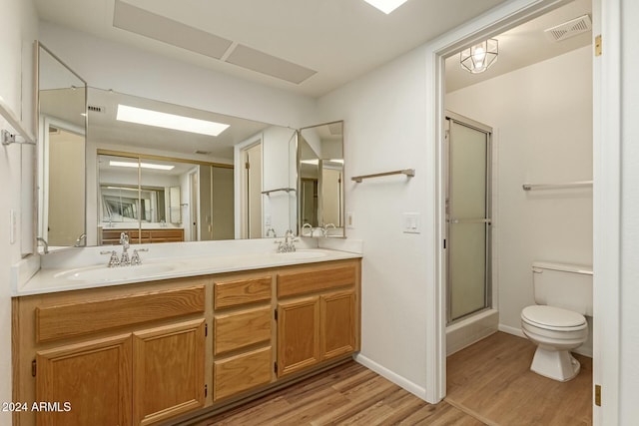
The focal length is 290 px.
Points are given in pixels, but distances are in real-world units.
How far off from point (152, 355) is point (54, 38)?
189 centimetres

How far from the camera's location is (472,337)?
2.70 metres

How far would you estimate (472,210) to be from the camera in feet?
9.39

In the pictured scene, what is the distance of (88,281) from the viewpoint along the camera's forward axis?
53.1 inches

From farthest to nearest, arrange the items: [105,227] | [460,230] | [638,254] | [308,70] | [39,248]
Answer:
[460,230], [308,70], [105,227], [39,248], [638,254]

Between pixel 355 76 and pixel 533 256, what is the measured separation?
2.29 metres

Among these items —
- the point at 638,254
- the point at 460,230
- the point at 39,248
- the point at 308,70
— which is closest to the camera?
the point at 638,254

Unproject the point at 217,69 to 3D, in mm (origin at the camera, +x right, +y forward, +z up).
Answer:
(-780, 2240, 1095)

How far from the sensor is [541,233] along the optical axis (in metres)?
2.67

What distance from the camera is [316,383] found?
2.08 m

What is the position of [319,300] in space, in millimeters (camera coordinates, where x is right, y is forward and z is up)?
(-4, 2131, -637)

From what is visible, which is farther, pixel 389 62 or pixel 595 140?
pixel 389 62

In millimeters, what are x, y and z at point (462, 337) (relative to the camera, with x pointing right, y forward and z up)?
(1272, 2611, -1108)

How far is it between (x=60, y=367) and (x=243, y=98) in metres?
2.05

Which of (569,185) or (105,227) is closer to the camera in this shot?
(105,227)

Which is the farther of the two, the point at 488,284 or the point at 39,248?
the point at 488,284

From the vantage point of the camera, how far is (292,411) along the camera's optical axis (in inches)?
70.1

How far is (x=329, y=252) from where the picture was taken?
2494 millimetres

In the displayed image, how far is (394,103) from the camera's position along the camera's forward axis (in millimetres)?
2119

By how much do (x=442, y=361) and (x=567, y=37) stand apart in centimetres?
250

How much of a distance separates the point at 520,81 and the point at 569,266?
5.66 feet

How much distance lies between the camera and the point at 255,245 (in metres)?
2.47

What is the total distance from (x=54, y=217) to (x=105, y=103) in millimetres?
785
